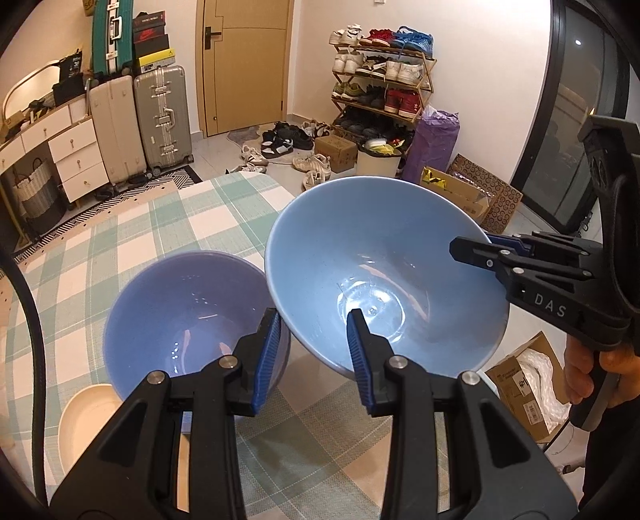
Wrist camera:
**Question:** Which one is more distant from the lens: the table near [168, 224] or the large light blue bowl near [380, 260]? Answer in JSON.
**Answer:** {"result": "table"}

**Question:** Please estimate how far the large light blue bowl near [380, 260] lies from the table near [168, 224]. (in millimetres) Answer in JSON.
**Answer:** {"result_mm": 493}

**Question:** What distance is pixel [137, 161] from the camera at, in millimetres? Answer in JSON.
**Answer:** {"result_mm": 1532}

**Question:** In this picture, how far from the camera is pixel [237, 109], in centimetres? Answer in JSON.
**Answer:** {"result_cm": 238.6}

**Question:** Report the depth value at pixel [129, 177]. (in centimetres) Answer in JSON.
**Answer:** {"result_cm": 156.0}

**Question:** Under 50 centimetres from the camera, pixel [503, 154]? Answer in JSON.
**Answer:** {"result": false}

